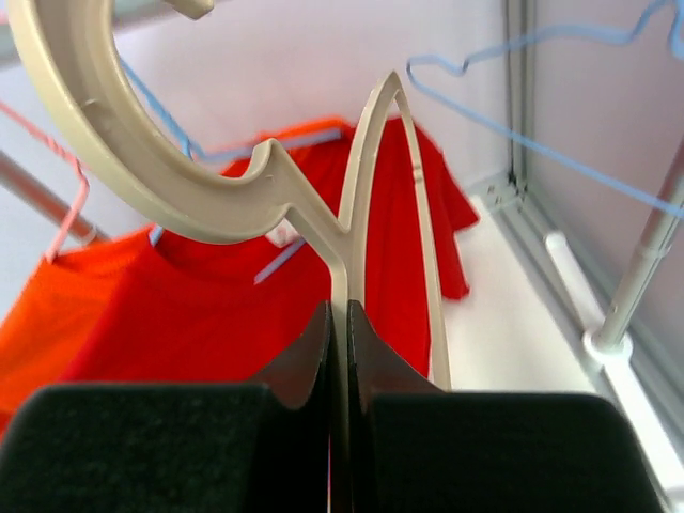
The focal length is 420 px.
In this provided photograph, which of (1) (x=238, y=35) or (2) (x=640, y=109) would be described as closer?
(2) (x=640, y=109)

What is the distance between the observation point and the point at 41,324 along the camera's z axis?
1.010 feet

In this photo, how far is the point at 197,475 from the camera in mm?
31

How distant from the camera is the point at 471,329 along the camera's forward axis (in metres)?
0.612

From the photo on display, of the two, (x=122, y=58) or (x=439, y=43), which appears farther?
(x=439, y=43)

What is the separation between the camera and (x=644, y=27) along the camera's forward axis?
37.2 cm

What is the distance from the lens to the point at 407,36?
0.532 m

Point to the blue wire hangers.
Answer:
(492, 123)

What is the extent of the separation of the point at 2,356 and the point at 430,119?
57.8cm

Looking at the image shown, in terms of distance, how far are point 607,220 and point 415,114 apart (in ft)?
0.994

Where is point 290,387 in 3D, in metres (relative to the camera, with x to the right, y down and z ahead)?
(-0.010, 0.024, 0.077)

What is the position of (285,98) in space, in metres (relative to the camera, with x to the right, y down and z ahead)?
(-0.081, -0.213, 0.554)

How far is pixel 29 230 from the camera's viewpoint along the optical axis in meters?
0.614

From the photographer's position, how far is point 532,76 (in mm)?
588

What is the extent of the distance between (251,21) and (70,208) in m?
0.289

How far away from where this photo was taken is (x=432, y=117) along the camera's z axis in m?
0.633

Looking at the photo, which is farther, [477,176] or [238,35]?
[477,176]

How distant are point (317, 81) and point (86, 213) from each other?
39.1cm

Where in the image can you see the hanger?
(119,155)
